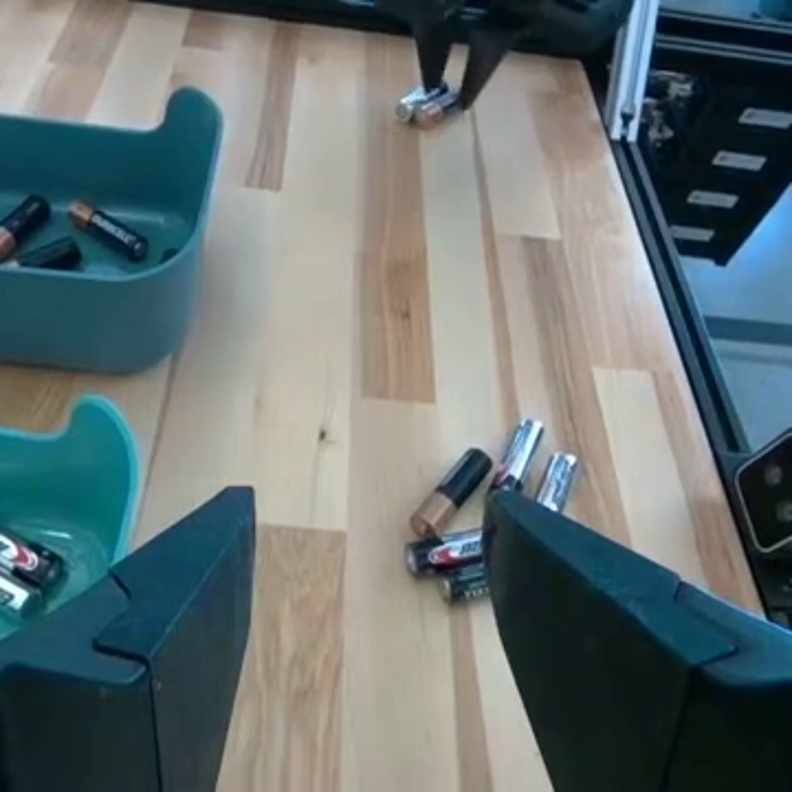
[request] Find how much the black-and-copper battery at (x=100, y=223) is above or below the end effector axis, per the wrist camera. Use cm.
[reply] up 1.6 centimeters
[request] Estimate how much forward motion is left before the fingertips come level with the black-and-copper battery at (x=100, y=223). Use cm.
[reply] around 30.1 centimeters
[request] side-to-side offset of the copper-topped dark battery at (x=467, y=474) from fingertips
Use cm.
[reply] right 6.0 centimeters
[request] Distance the end effector must still advance to draw level with the copper-topped dark battery at (x=467, y=474), in cm?
[reply] around 19.4 centimeters
[request] In which direction and by how much should the end effector translate sideways to align with the black-and-copper battery at (x=100, y=223), in cm?
[reply] left 12.6 centimeters
